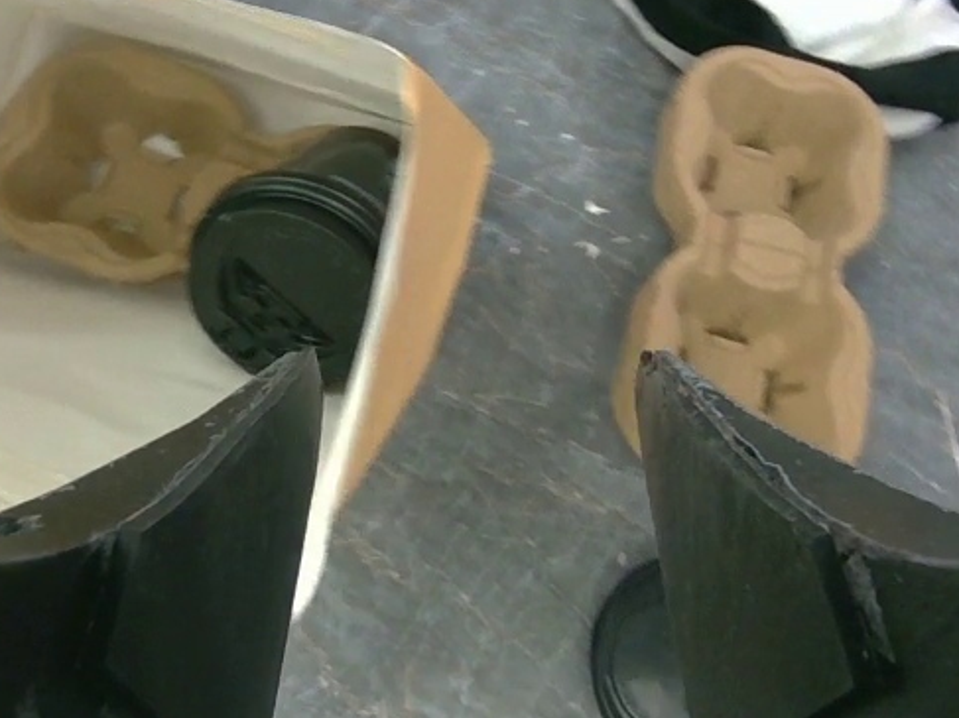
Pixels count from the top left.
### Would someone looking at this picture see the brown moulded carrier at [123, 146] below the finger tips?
No.

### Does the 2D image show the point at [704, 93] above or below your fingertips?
In the 2D image, the point at [704, 93] is above the fingertips.

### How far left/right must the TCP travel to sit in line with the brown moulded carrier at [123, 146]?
The left-right offset of the brown moulded carrier at [123, 146] with respect to the end effector is 16.7 cm to the left.

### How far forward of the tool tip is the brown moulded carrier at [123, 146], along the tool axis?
The gripper's remaining advance to be level with the brown moulded carrier at [123, 146] is 21.3 cm.

